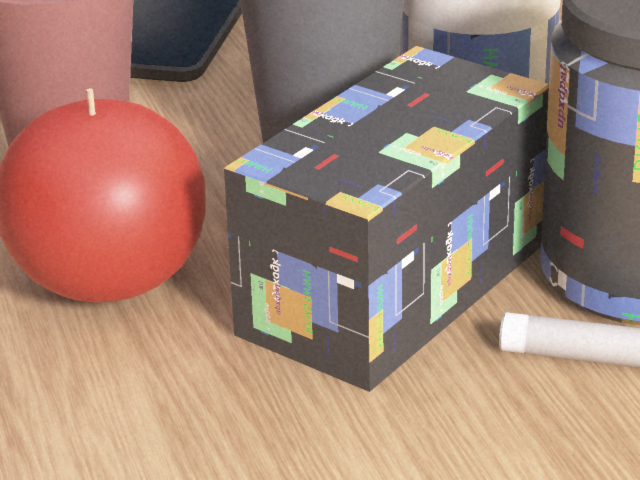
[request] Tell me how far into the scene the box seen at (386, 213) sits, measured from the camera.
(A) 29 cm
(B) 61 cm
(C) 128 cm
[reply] B
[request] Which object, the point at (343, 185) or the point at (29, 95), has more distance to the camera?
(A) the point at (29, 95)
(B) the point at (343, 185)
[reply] A
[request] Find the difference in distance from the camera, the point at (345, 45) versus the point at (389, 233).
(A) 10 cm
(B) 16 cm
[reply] A
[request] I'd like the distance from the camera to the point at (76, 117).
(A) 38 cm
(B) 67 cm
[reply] B
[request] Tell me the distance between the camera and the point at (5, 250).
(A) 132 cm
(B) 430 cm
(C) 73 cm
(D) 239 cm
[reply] C
